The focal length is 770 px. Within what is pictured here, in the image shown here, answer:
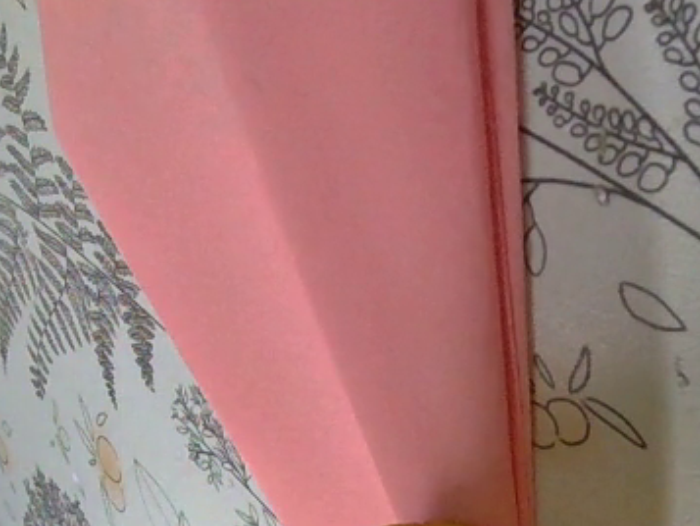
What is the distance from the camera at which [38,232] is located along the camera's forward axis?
0.554ft

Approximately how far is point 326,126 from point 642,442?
0.148 feet

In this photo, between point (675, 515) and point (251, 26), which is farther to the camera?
point (251, 26)

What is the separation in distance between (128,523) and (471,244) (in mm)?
126

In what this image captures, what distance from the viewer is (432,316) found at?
0.08 metres

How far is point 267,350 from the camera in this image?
0.348 ft

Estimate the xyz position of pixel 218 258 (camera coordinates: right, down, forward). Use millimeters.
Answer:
(-18, -1, 110)

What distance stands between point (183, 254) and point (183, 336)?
15 mm

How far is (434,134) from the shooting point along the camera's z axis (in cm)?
7.4

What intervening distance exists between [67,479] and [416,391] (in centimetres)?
13.8

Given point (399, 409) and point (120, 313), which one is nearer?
point (399, 409)

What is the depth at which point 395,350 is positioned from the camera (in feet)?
0.28

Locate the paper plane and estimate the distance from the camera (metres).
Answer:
[316, 152], 0.085 metres

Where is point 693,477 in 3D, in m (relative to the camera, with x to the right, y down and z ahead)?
(0.030, 0.019, 0.064)

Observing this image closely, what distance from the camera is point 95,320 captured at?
15.7 centimetres

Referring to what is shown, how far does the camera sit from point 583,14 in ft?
0.21

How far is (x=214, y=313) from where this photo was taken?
0.12m

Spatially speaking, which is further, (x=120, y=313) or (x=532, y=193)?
(x=120, y=313)
